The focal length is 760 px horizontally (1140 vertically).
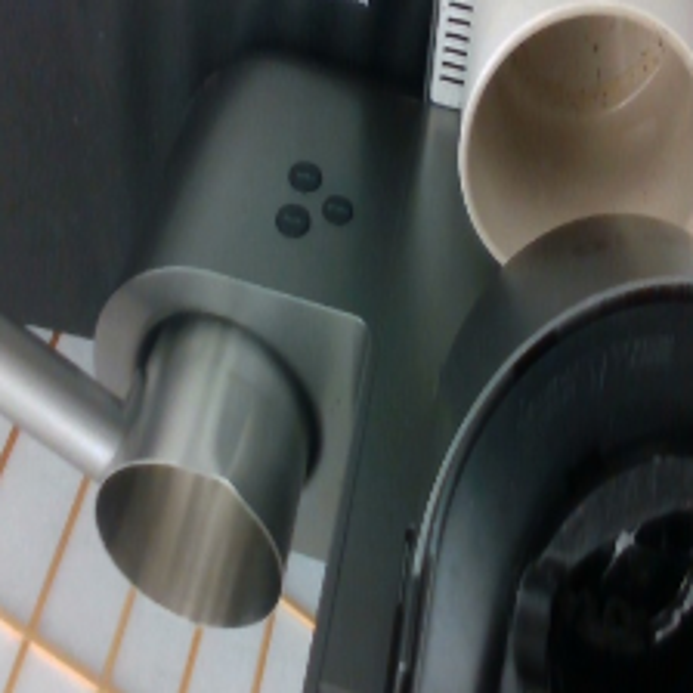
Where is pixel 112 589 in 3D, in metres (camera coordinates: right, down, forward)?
(-0.209, 0.138, 0.654)

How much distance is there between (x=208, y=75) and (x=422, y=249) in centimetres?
17.2

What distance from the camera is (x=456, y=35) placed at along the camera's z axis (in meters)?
0.381

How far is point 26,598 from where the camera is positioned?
2.096 ft

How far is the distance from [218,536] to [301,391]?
0.213 ft

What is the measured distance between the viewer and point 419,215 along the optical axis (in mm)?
363

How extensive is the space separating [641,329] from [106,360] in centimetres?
28.9

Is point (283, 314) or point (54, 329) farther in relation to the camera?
point (54, 329)

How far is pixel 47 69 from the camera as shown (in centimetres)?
48.0

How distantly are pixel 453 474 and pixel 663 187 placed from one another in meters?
0.203

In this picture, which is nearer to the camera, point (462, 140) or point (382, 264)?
point (462, 140)

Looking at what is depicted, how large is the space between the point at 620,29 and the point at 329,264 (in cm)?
15.1

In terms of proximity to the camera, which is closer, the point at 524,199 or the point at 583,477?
the point at 583,477

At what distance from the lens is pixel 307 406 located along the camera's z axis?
14.33 inches

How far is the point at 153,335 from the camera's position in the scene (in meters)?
0.366

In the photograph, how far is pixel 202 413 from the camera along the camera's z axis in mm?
334

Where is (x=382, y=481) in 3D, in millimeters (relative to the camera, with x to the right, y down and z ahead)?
(9, 34, 292)

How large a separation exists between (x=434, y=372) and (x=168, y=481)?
0.139 m

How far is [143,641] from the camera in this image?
648 millimetres

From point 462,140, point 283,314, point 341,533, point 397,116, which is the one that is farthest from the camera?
point 397,116

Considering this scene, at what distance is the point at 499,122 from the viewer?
352mm

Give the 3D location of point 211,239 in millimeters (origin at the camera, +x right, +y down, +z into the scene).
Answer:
(-66, -33, 347)

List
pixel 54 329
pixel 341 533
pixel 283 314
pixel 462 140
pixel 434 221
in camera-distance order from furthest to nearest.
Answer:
pixel 54 329
pixel 434 221
pixel 283 314
pixel 462 140
pixel 341 533
